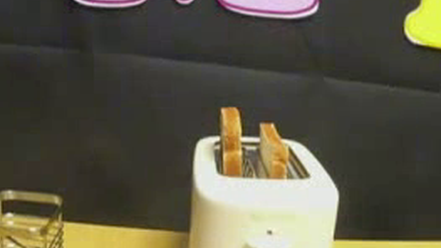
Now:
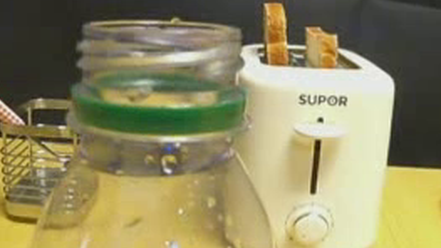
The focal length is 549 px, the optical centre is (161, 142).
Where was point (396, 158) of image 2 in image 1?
[341, 239]
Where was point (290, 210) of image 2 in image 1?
out of view
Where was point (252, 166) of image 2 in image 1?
out of view
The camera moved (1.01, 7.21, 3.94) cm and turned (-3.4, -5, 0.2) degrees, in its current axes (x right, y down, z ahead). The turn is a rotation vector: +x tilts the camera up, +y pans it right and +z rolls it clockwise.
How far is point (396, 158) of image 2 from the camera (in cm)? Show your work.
Match in image 1: (341, 239)
Lens distortion: too large to triangulate
Depth ≈ 73.2 cm
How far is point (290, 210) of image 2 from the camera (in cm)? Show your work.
Match in image 1: out of view, so can't triangulate
Depth ≈ 39.7 cm
